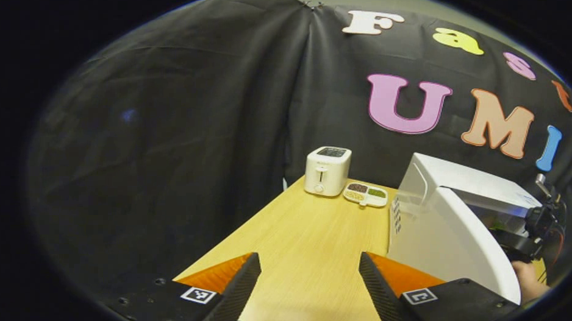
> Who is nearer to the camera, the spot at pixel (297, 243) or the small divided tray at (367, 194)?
The spot at pixel (297, 243).
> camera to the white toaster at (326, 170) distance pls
Around 59.6 cm.
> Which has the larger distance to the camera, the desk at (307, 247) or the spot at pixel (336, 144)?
The spot at pixel (336, 144).
